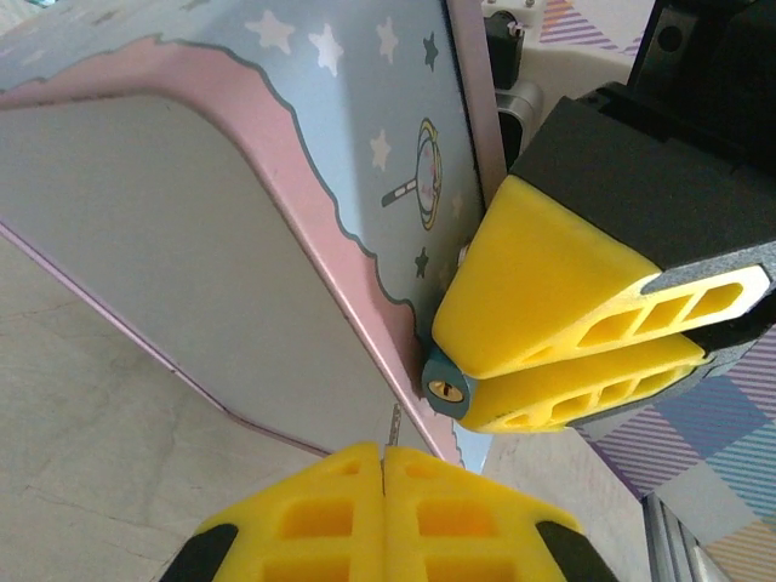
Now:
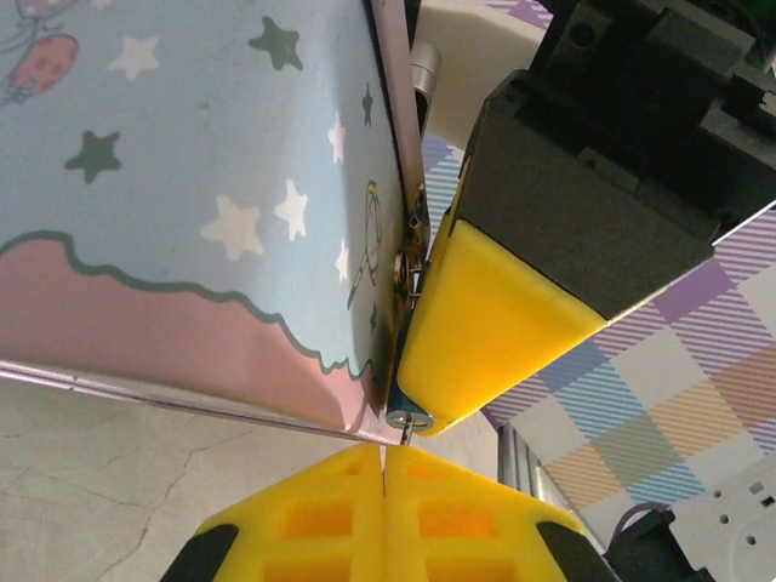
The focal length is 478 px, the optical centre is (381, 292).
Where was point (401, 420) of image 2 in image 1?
moved
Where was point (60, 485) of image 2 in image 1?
hidden
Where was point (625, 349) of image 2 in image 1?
out of view
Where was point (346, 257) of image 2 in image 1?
moved
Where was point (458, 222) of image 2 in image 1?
moved
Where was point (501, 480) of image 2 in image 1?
[653, 560]
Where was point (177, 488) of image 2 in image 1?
hidden
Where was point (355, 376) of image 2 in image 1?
moved
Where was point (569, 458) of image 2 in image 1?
[736, 540]
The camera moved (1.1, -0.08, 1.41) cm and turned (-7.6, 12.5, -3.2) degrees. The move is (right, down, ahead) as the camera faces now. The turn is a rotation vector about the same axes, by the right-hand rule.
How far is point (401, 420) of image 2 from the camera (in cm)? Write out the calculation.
Same point in image 1: it moved, so can't triangulate
Depth ~ 12.3 cm
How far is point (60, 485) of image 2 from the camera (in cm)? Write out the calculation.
Same point in image 1: hidden, so can't triangulate
Depth ~ 17.5 cm
